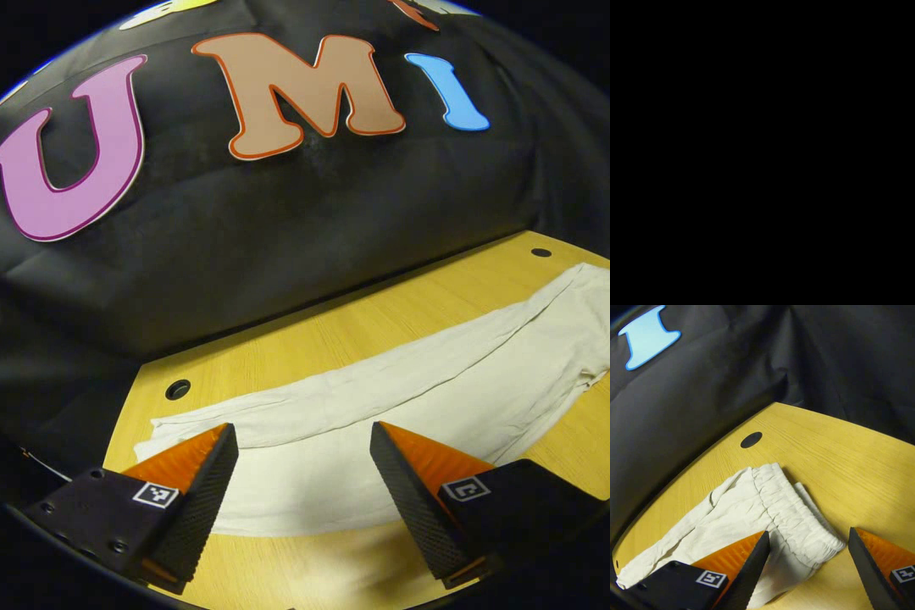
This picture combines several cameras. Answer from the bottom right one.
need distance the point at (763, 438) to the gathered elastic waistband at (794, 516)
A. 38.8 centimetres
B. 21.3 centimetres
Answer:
B. 21.3 centimetres
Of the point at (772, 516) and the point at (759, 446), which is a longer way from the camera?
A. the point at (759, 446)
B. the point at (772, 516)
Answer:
A. the point at (759, 446)
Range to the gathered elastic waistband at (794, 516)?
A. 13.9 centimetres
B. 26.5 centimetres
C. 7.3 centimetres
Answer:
A. 13.9 centimetres
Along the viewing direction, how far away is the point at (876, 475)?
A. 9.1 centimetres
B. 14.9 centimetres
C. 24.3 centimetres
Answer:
B. 14.9 centimetres
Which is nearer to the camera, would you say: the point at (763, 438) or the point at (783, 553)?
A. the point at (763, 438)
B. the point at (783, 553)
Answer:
B. the point at (783, 553)
